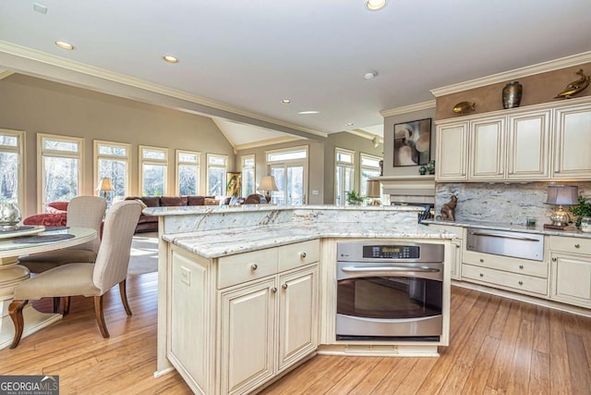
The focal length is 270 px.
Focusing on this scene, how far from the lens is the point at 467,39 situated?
8.56 ft

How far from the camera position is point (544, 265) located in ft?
9.20

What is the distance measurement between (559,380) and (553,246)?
1.55 m

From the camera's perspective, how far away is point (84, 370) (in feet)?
5.71

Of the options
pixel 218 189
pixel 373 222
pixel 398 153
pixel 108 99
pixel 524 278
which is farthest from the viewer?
pixel 218 189

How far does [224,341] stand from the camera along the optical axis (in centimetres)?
136

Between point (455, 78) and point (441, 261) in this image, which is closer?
point (441, 261)

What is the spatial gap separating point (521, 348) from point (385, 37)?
2.89 metres

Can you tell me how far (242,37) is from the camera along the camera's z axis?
2.66m

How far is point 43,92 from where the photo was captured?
6348mm

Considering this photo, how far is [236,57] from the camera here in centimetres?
310

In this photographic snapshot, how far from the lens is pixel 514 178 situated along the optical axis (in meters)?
3.20

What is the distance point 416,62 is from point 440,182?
1.78 metres

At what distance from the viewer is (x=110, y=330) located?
2.23m

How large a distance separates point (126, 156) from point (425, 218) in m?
7.79

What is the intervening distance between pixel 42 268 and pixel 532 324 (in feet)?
15.1

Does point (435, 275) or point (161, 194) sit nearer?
point (435, 275)

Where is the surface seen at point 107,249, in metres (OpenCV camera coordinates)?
(-1.45, 0.40, 2.09)

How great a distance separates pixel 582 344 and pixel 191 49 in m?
4.44

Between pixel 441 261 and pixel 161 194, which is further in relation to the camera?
pixel 161 194

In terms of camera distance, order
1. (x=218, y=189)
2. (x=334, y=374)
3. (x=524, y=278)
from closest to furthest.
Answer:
1. (x=334, y=374)
2. (x=524, y=278)
3. (x=218, y=189)

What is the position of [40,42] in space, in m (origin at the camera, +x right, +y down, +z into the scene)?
(-2.65, -1.61, 2.80)

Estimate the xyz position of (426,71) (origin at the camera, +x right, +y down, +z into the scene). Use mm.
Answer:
(1627, -1564, 3361)
